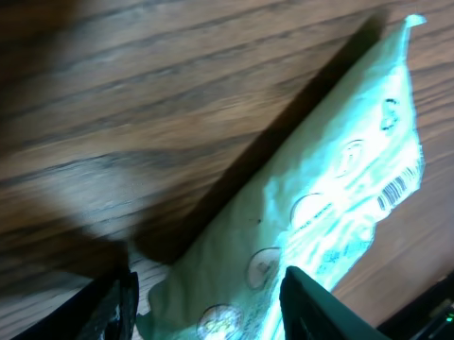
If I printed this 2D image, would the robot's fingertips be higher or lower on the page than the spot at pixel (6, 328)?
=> Higher
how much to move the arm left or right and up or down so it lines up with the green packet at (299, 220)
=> Right 2.8cm; up 2.2cm
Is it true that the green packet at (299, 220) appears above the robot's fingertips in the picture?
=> Yes
